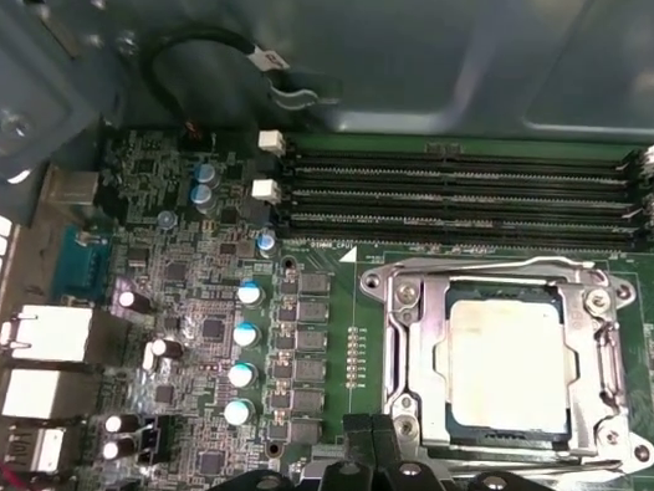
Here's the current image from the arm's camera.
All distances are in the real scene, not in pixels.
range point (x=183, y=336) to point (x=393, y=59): 12 cm.
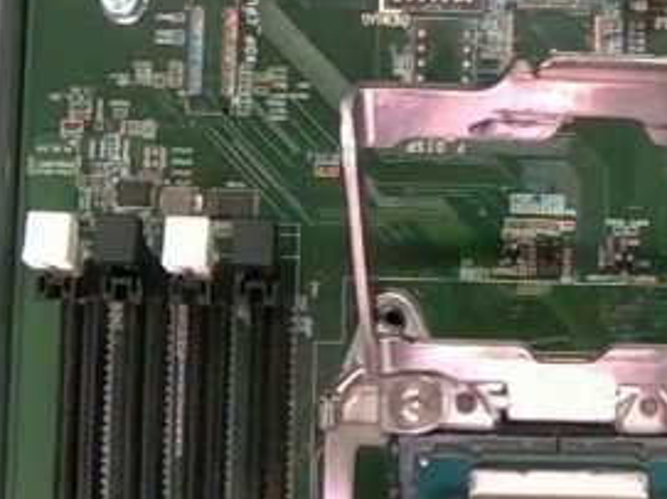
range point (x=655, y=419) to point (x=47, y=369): 10 cm.
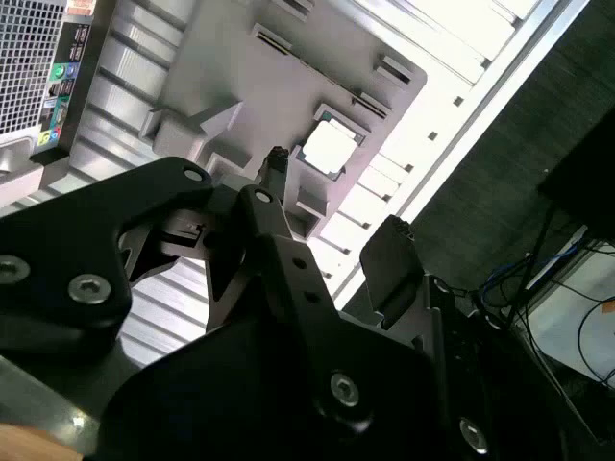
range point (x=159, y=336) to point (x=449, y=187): 106 cm.
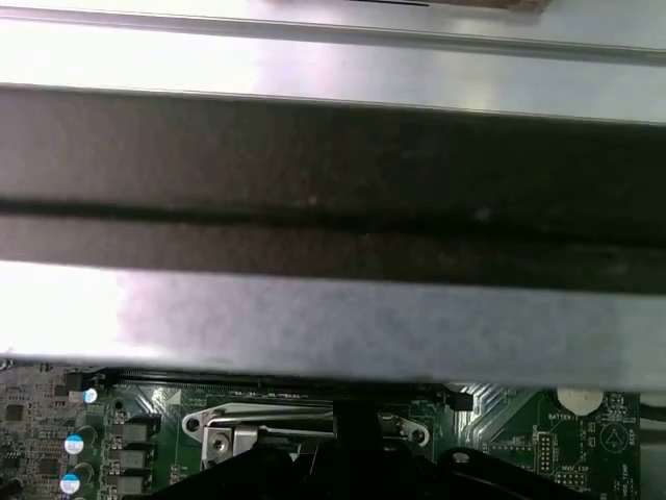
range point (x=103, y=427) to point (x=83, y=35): 19 cm.
